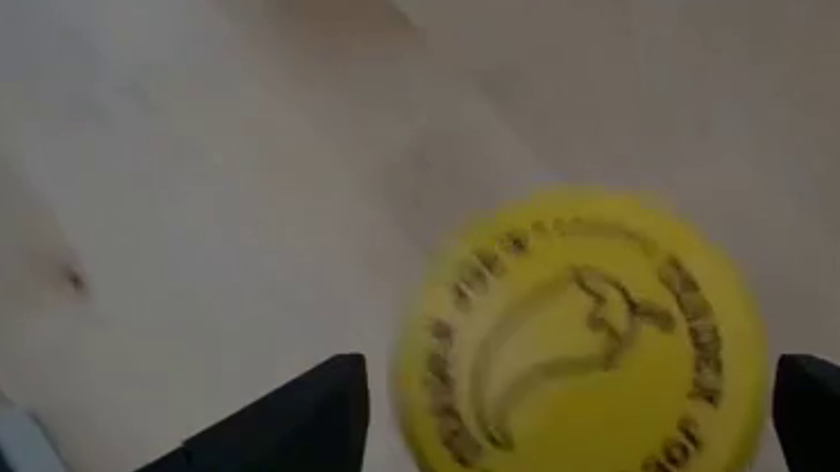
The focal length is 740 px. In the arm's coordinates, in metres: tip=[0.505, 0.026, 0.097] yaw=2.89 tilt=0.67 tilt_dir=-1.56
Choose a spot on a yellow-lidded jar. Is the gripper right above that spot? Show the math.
Yellow-lidded jar: pixel (584, 373)
Spot straight below the gripper: (573, 384)
Offset right in the image ~ 0.003 m
Offset up in the image ~ -0.001 m
Image right, in the arm's axes = (cos(yaw), sin(yaw)) = (cos(2.89), sin(2.89)) = (-0.969, 0.249)
Image up, in the arm's axes = (-sin(yaw), cos(yaw)) = (-0.249, -0.969)
Move = offset right * image right + offset up * image up = 0.003 * (-0.969, 0.249) + (-0.001) * (-0.249, -0.969) = (-0.003, 0.002) m
New position = tip + move = (0.505, 0.026) + (-0.003, 0.002) = (0.502, 0.028) m
Length of the move = sqrt((-0.003)**2 + 0.002**2) = 0.004 m
Lined up (within 0.02 m)? 0.004 < 0.02, so yes
